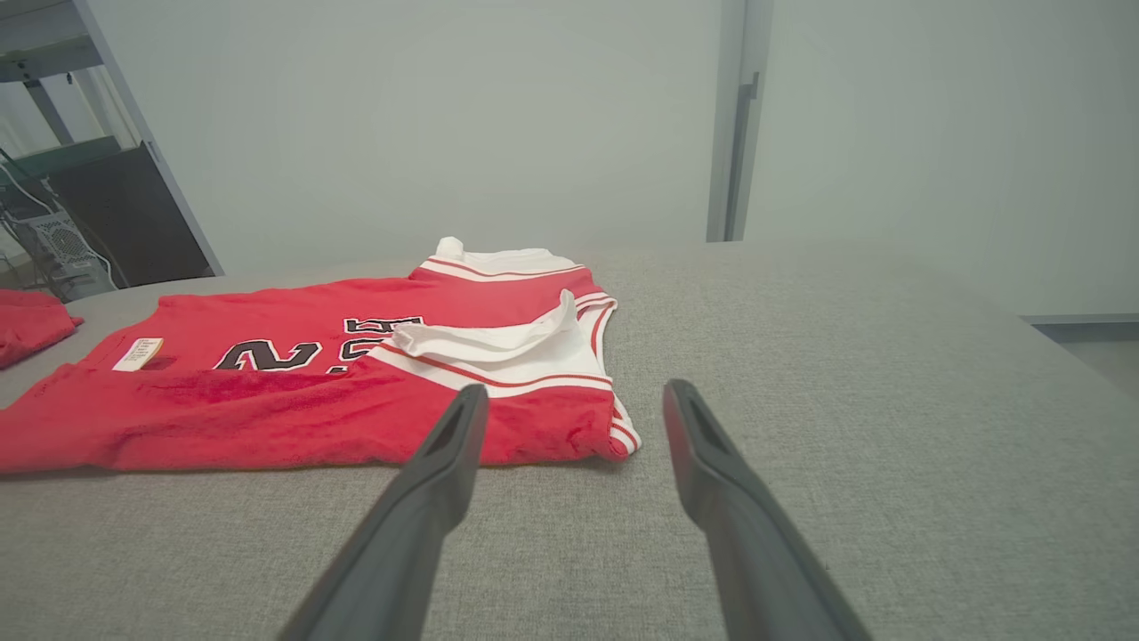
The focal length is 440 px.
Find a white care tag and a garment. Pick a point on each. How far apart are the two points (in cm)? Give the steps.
White care tag: at (144, 348), depth: about 34.0 cm
Garment: at (310, 375), depth: about 27.8 cm
Gap across the image: about 17.5 cm
Depth gap = 34.0 - 27.8 = 6.2 cm
Straight-line distance = sqrt(gap across the image^2 + depth gap^2) = sqrt(17.5^2 + 6.2^2) = 18.6 cm
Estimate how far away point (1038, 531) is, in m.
0.18
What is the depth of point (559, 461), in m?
0.23
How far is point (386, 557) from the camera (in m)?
0.06
